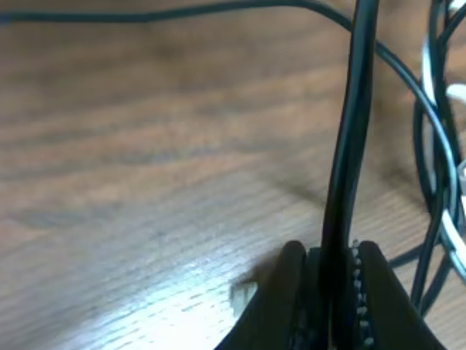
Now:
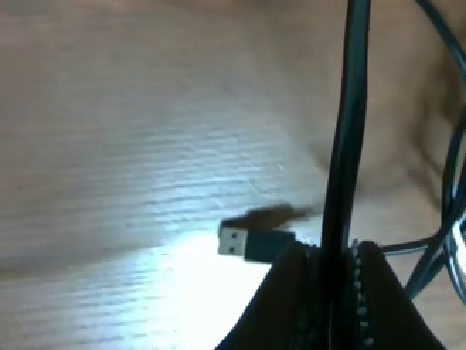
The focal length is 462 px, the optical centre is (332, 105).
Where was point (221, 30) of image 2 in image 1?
[54, 264]
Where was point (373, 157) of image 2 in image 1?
hidden
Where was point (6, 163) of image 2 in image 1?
out of view
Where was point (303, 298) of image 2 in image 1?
on the gripper
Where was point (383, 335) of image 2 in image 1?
on the gripper
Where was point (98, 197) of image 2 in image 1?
out of view
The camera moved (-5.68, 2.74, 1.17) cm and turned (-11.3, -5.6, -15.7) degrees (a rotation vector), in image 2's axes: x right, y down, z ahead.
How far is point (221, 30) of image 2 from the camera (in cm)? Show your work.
Same point in image 1: (54, 264)
Lens distortion: small
Without the rotation = (54, 264) rotated by (11.3, 5.6, 15.7) degrees = (101, 95)
Disparity in x = 101 − 221 = -120 px
Pixels from centre = 101 − 332 = -231 px
Depth = (focal length × move right − pixels from centre × move ahead) / disparity = (462 × (-5.68) − (-231) × 1.17) / (-120) = (-2624.16 − (-270.27)) / (-120) = -2353.89 / (-120) = 19.6 cm
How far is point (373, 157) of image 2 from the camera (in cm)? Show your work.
Same point in image 1: hidden, so can't triangulate
Depth ≈ 21.8 cm
